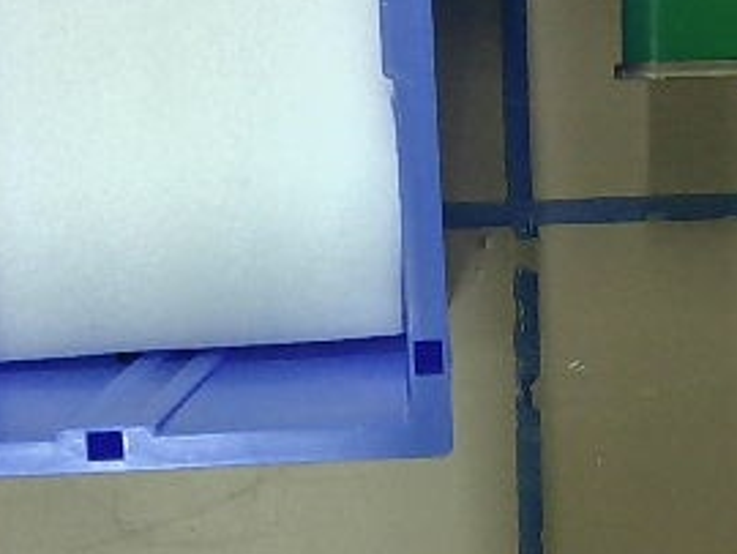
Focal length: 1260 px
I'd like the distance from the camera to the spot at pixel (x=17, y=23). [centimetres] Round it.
Roughly 46 centimetres from the viewpoint.
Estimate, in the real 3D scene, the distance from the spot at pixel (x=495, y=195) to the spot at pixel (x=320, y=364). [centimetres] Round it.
~10 centimetres
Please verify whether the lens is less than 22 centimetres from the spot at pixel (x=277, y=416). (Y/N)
N.
